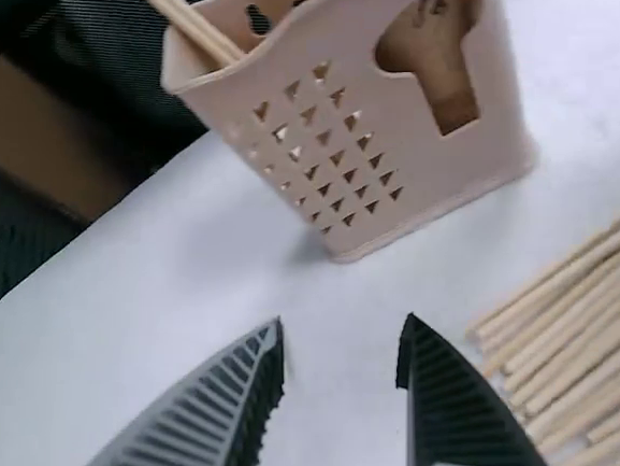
Let me know the depth of pixel 91,285.
[A] 39.2 centimeters [B] 188.4 centimeters [C] 413.0 centimeters [D] 85.9 centimeters
Answer: [A]
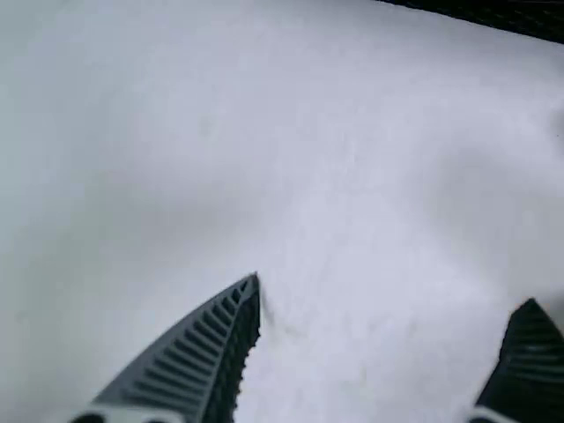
Let me know the depth of pixel 360,40.
[A] 27.4 centimeters [B] 59.4 centimeters
Answer: [A]
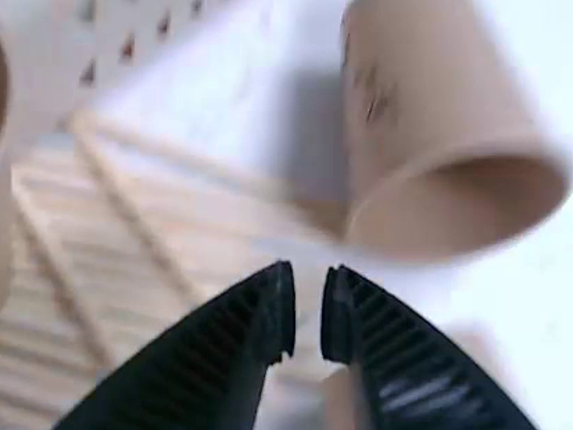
Let me know the depth of pixel 228,305.
[A] 3.3 centimeters [B] 6.3 centimeters [C] 12.2 centimeters [D] 23.5 centimeters
Answer: [C]
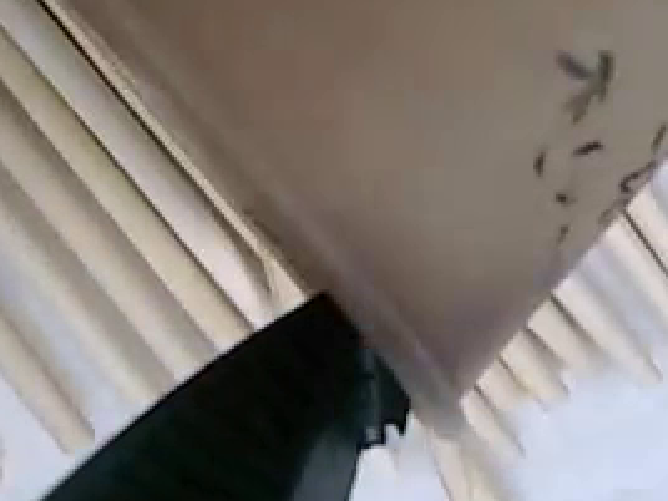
Let me know the depth of pixel 477,457.
[A] 89.8 centimeters [B] 41.9 centimeters [C] 9.1 centimeters [D] 19.5 centimeters
Answer: [D]
